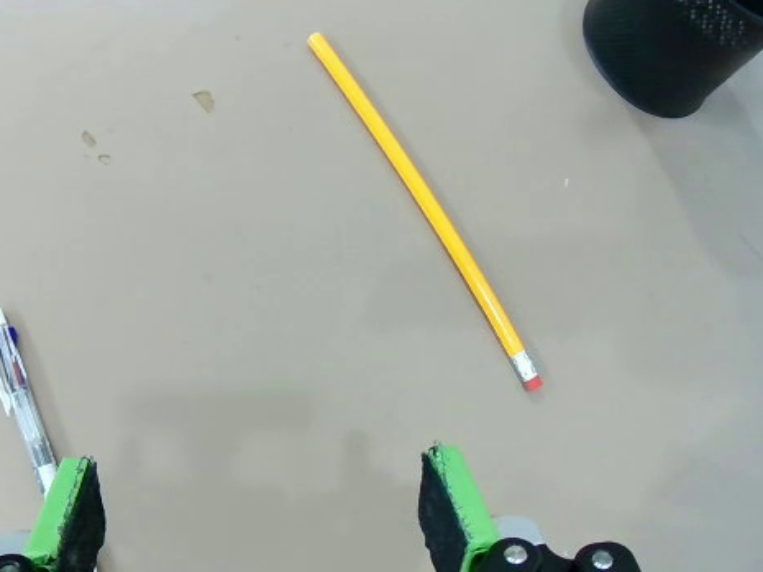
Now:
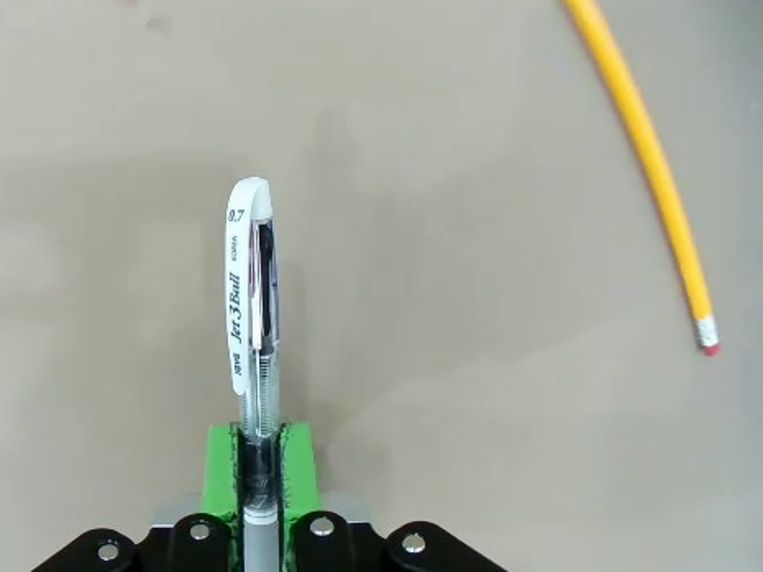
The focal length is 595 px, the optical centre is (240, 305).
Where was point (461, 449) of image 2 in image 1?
[295, 452]
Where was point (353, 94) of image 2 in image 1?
[218, 201]
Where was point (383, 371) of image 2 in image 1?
[231, 382]
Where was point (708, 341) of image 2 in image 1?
[526, 376]
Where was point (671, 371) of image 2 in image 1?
[496, 407]
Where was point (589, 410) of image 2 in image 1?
[410, 433]
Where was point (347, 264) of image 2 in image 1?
[208, 307]
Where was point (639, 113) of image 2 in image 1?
[431, 199]
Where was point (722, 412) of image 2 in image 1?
[570, 453]
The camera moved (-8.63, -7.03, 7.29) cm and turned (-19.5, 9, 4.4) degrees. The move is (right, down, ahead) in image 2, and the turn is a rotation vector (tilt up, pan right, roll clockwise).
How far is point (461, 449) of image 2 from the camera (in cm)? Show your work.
Same point in image 1: (295, 452)
Lens distortion: too large to triangulate
Depth: about 17.9 cm
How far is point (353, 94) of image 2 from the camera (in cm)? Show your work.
Same point in image 1: (218, 201)
Lens distortion: too large to triangulate
Depth: about 15.3 cm
